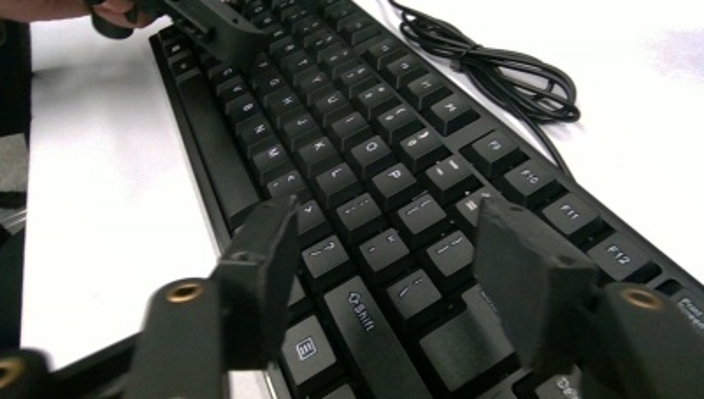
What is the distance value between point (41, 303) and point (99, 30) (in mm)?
171

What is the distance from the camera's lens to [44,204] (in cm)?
20.3

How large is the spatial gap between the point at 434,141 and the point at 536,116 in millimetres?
59

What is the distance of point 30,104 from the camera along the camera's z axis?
0.269m

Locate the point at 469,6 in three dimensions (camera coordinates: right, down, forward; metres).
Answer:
(0.077, -0.127, 0.249)

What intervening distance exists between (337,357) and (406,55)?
15.0 centimetres

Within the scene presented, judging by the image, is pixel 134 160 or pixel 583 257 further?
pixel 134 160

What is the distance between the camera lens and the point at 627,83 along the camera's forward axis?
18.6 centimetres

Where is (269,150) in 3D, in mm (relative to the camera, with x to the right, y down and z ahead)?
(-38, -23, 174)

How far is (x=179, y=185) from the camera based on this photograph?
19.5 centimetres

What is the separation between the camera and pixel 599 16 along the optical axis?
219mm

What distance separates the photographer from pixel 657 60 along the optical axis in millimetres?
191

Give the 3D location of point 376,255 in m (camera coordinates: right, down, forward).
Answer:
(0.009, 0.020, 0.135)

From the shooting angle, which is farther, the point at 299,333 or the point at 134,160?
the point at 134,160

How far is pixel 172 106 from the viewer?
0.216 metres

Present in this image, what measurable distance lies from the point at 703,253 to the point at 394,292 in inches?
4.25

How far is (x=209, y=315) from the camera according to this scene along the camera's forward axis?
2.37 inches

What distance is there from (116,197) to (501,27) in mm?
239

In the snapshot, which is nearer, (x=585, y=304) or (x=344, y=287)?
(x=585, y=304)

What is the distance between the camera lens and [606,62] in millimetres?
197

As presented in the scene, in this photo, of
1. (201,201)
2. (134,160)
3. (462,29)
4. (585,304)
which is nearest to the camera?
(585,304)

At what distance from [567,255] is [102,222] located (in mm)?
203

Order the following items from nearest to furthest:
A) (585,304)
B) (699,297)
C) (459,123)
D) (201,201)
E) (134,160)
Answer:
(585,304)
(699,297)
(459,123)
(201,201)
(134,160)
